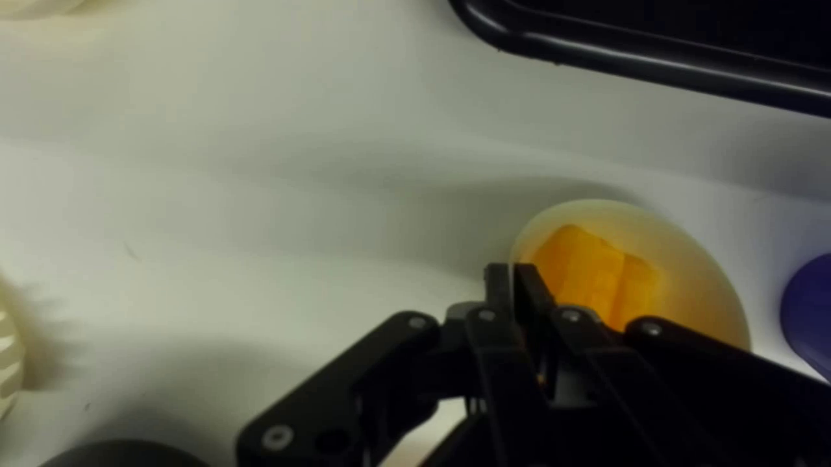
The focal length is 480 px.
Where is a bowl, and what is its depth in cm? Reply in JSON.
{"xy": [698, 279], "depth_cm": 18.2}
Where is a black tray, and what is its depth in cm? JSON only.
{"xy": [648, 61], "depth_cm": 16.2}
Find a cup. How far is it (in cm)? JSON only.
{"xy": [811, 314], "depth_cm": 18.0}
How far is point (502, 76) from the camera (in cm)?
19.0
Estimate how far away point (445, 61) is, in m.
0.189
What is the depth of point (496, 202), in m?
0.195
